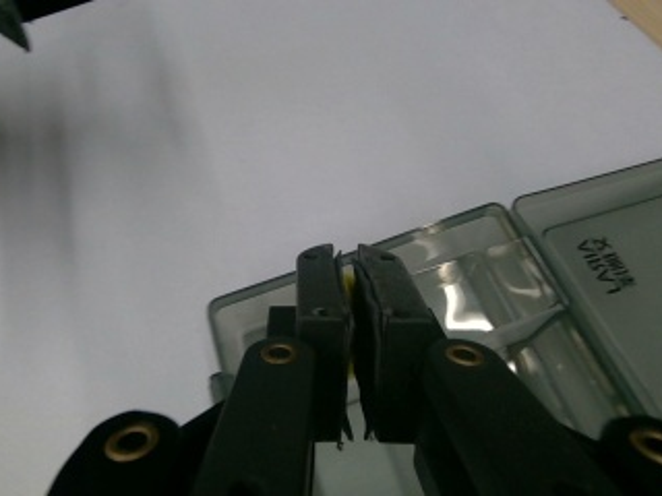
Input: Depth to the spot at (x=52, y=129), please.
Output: Approximately 29.3 cm.
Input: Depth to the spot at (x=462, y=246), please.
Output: Approximately 21.1 cm.
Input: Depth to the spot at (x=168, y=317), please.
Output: Approximately 22.5 cm.
